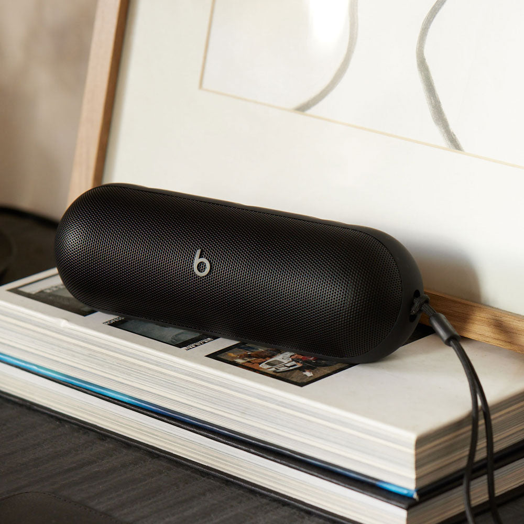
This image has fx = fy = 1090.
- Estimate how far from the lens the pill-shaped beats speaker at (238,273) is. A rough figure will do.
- Roughly 24in from the viewpoint.
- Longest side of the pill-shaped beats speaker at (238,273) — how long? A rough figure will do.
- About 8in.
